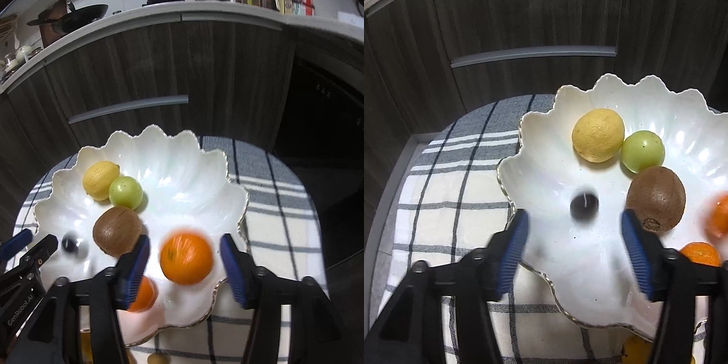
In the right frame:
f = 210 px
grip width for the dark plum at (584, 207)	0.028 meters
the dark plum at (584, 207) z distance from camera	0.205 meters
real distance the small orange at (700, 253) to the white scalloped bowl at (697, 118)	0.178 meters
